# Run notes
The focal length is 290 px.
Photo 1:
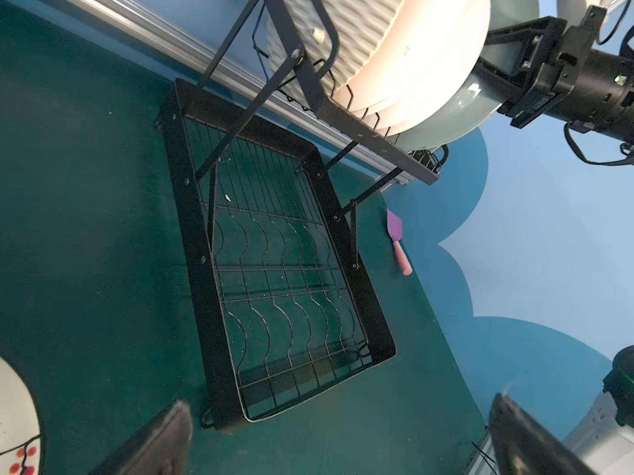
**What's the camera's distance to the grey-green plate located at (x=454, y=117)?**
Around 0.307 meters

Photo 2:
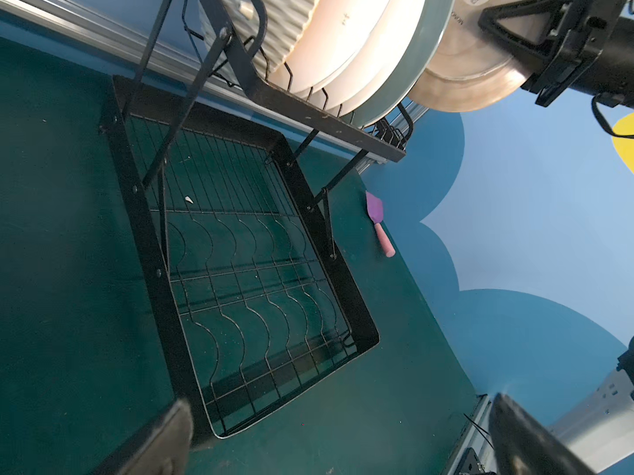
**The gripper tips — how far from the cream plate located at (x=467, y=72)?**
Around 0.311 meters

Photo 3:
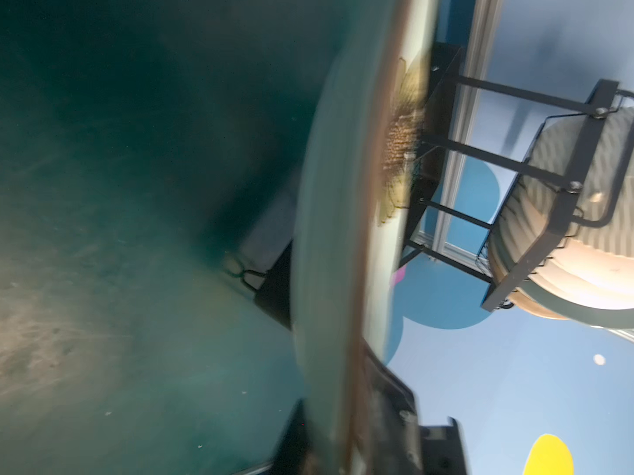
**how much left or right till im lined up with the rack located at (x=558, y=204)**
Right by 0.208 meters

